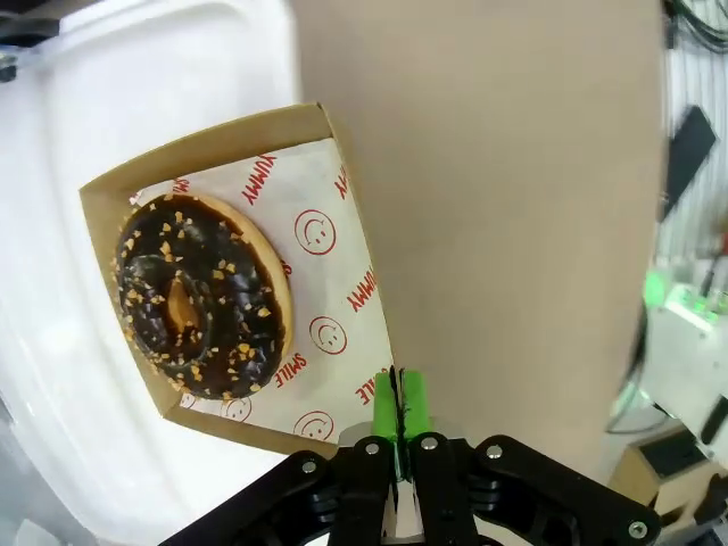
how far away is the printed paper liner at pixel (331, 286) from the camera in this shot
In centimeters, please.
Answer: 14.8 cm
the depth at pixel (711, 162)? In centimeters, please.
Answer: 37.5 cm
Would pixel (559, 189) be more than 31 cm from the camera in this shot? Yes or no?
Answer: No
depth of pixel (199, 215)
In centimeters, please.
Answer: 13.6 cm
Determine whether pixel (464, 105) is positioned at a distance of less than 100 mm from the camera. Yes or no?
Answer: No
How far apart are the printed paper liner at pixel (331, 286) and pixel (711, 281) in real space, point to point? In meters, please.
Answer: 0.533 m
